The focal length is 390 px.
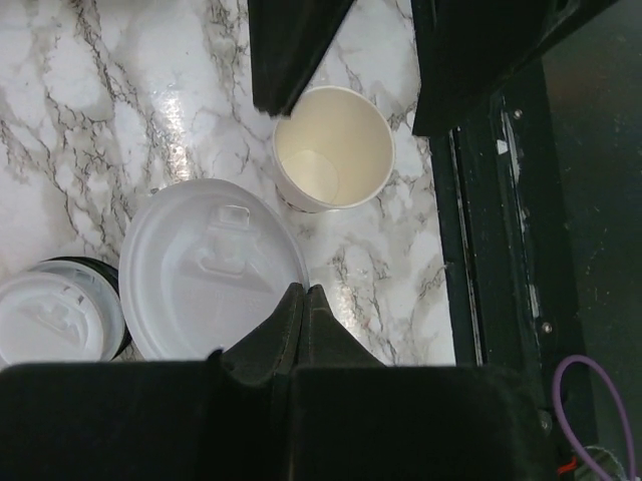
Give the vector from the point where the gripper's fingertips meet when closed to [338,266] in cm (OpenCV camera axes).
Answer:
(2.1, 0.1, 23.2)

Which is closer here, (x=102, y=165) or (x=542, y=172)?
(x=102, y=165)

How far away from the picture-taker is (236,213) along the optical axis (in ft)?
0.555

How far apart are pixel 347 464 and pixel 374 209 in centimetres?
37.3

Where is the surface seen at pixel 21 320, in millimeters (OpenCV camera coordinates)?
(-218, 54, 281)

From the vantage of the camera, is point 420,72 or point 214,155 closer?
point 214,155

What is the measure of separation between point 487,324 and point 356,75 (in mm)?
294

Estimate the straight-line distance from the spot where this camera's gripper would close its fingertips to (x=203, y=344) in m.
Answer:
0.072

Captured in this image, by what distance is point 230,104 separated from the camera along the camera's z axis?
14.54 inches

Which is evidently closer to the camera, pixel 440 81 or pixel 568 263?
pixel 440 81

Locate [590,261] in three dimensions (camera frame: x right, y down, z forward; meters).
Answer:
(0.308, 0.018, 0.449)

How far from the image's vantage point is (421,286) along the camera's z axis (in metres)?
0.400

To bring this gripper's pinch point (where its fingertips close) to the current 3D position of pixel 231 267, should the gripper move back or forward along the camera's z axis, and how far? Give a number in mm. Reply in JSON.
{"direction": "forward", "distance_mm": 31}

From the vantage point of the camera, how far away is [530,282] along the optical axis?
42.7cm

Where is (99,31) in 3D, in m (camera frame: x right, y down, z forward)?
(-0.200, -0.191, 0.348)

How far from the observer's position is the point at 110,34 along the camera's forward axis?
34.9 centimetres

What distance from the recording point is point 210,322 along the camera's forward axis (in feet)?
0.624

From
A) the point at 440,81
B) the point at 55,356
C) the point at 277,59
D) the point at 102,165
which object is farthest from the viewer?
the point at 102,165

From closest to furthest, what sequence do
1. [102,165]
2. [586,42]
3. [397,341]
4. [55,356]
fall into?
[55,356] < [102,165] < [397,341] < [586,42]

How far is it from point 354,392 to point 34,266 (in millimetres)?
346

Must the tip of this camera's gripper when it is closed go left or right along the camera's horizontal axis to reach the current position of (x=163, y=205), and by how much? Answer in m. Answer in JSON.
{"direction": "left", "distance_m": 0.061}

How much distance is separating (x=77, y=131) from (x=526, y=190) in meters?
0.452

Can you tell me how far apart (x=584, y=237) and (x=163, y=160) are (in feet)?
1.513

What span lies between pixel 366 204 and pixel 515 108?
0.700 feet

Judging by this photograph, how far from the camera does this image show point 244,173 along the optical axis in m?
0.368

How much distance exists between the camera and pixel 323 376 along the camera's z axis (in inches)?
1.33

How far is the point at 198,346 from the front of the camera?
0.622 ft
